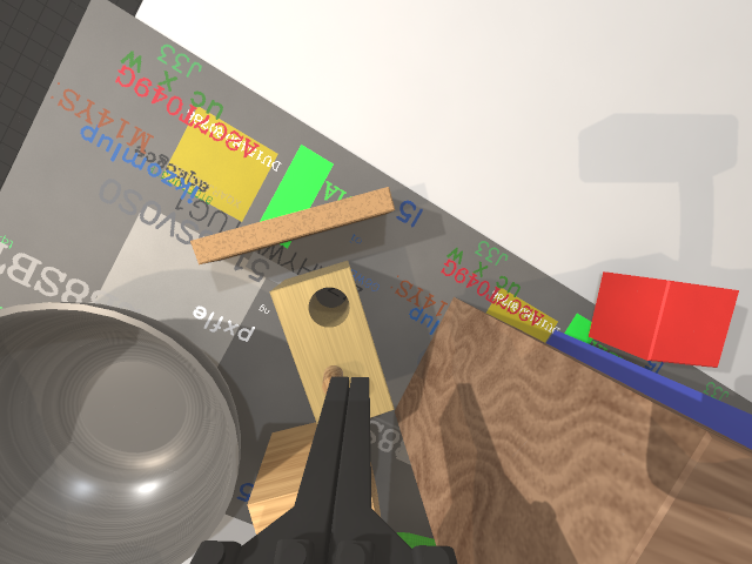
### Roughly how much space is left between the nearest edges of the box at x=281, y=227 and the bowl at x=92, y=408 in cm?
About 3.3 cm

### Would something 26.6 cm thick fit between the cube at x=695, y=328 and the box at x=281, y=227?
No

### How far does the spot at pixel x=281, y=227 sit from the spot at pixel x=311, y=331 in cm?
About 5.6 cm

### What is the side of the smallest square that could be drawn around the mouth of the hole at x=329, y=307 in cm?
About 2.1 cm

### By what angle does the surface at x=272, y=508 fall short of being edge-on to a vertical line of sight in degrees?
About 90°

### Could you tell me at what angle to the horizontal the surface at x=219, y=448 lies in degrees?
About 48°

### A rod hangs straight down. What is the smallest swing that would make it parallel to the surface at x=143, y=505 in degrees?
About 45°

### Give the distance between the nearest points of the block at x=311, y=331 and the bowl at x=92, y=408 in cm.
About 3.6 cm

